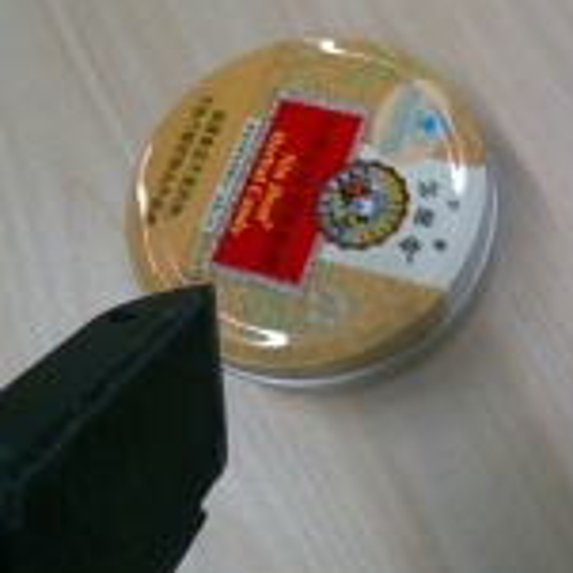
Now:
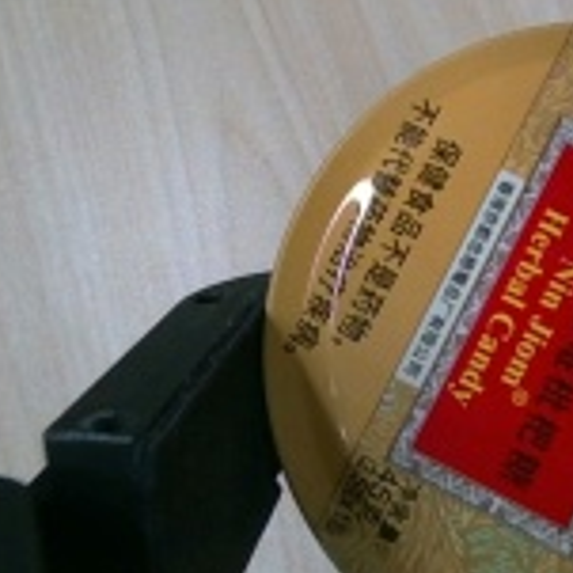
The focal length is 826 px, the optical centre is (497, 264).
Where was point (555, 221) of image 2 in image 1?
[279, 137]
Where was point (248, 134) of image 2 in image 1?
[90, 185]
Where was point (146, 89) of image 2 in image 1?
out of view
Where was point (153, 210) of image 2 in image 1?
out of view
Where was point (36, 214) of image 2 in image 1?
out of view
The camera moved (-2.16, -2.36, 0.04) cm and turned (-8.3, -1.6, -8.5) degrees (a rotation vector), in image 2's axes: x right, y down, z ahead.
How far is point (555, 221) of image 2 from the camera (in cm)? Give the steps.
In image 1: (279, 137)
Lens distortion: small
Corrected for the turn = (279, 137) rotated by (8.3, 1.6, 8.5) degrees = (327, -18)
Parallax in y = -18 - 221 = -239 px
Pixels from centre = -18 - 264 = -282 px
Depth = (focal length * move down - pixels from centre * move ahead) / parallax = (826 * (-2.36) - (-282) * 0.04) / (-239) = (-1949.36 - (-11.28)) / (-239) = -1938.08 / (-239) = 8.1 cm
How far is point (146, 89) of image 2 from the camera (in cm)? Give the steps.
In image 1: out of view, so can't triangulate
Depth by eye: about 18.7 cm
